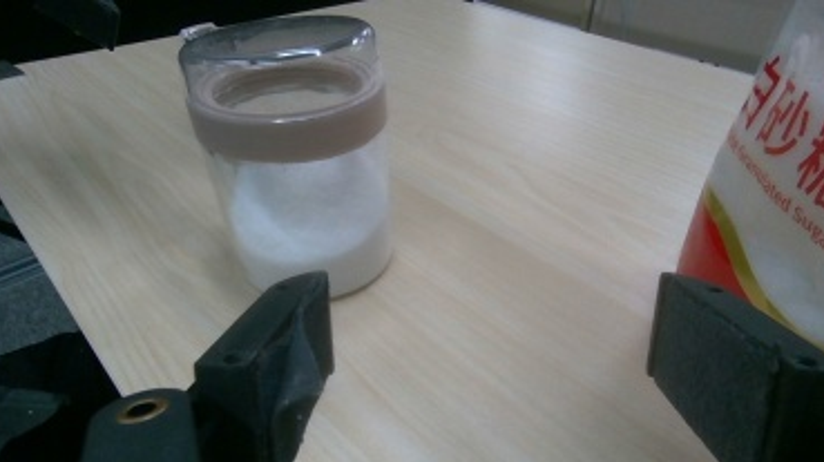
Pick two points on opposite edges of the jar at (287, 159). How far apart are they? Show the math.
Physical size: about 6.9 cm
Endpoints: (212, 170), (382, 146)
Size in the image = sqrt((382 - 212)^2 + (170 - 146)^2) = 172 px
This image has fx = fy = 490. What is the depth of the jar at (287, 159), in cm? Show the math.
Distance = focal length * physical size / size in the image = 490 * 6.9 / 172 = 19.7 cm
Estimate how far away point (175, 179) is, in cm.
32.1
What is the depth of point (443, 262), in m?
0.26
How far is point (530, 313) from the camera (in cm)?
23.1
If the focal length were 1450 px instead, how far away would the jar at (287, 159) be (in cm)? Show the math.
Distance = focal length * physical size / size in the image = 1450 * 6.9 / 172 = 58.2 cm
